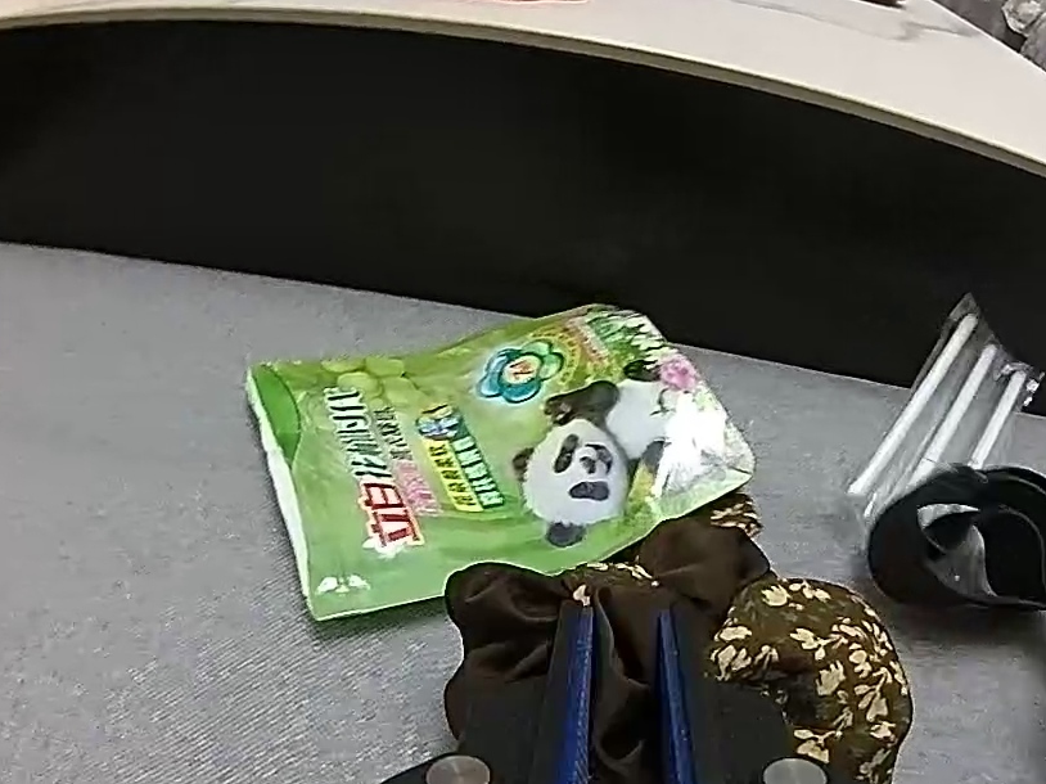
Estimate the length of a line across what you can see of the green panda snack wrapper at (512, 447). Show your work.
Actual size: about 12.0 cm
Endpoints: (278, 495), (720, 406)
Size in pixels = sqrt((720 - 278)^2 + (495 - 406)^2) = 451 px
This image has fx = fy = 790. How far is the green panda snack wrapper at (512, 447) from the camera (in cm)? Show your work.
Depth = focal length * actual size / size in pixels = 790 * 12.0 / 451 = 21.0 cm
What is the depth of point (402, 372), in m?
0.233
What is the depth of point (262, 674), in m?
0.156
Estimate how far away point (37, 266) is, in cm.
24.1
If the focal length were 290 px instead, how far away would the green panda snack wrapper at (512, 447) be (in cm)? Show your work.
Depth = focal length * actual size / size in pixels = 290 * 12.0 / 451 = 7.7 cm
